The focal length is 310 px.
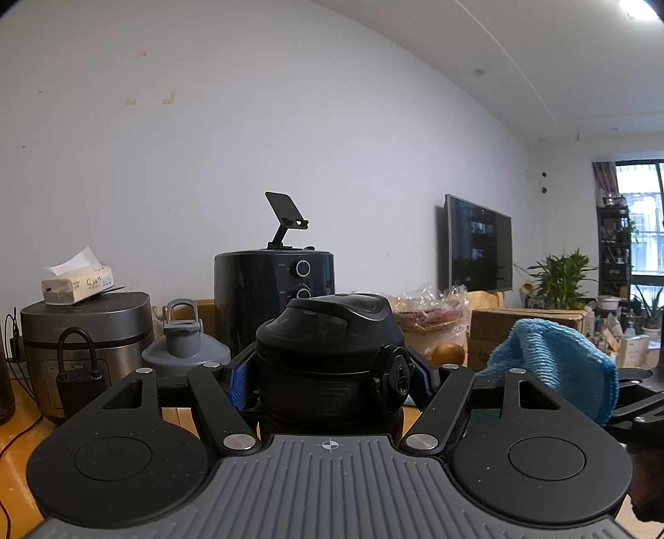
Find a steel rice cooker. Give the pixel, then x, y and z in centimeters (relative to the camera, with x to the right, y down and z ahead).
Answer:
(124, 323), at (-29.6, 6.3, 37.2)

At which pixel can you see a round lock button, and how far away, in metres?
[399,379], 0.108 metres

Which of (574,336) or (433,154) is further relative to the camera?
(433,154)

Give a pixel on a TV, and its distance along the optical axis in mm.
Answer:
(479, 245), 1765 mm

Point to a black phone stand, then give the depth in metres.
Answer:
(286, 220), 0.633 metres

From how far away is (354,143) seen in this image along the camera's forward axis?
50.01 inches

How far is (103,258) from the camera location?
73.7cm

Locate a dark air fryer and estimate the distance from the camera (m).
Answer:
(274, 294), 0.597 m

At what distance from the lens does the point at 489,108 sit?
2.063 m

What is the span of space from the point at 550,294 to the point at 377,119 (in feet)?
5.040

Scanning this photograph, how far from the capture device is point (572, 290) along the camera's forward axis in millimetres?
1565

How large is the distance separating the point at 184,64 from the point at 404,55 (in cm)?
132.4

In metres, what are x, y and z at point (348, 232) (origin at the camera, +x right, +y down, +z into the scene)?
(0.076, -0.195, 1.267)

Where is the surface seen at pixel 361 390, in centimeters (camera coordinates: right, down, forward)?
(1.1, 3.9, 10.5)

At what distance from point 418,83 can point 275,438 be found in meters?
1.993

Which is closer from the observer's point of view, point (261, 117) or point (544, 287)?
point (261, 117)

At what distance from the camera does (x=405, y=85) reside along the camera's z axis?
1471 mm

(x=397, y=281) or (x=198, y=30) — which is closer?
(x=198, y=30)

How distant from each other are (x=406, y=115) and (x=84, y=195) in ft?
5.034

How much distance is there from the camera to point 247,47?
942 mm

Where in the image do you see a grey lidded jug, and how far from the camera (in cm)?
(185, 344), 24.8 cm

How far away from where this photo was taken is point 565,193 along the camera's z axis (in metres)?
2.519

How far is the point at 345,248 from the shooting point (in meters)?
1.258
